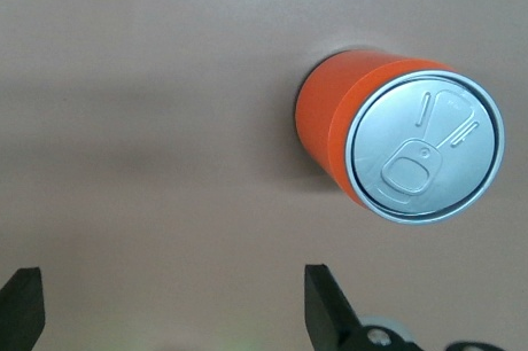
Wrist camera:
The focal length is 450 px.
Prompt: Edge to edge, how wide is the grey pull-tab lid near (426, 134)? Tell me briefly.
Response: The span of the grey pull-tab lid near (426, 134) from edge to edge is 16.0 centimetres.

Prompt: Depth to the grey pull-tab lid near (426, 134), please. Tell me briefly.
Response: The camera sees the grey pull-tab lid near (426, 134) at a depth of 44.6 centimetres.

